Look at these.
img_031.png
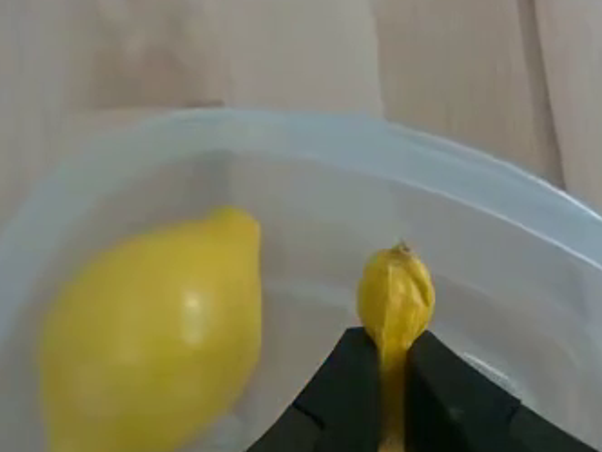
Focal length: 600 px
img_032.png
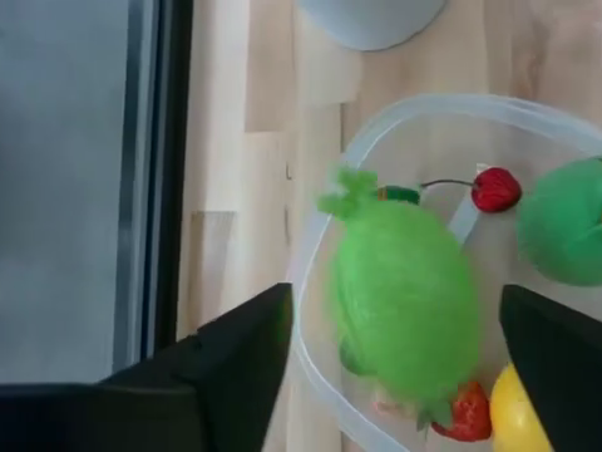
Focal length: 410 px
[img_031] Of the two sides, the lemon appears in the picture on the left.
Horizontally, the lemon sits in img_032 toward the right.
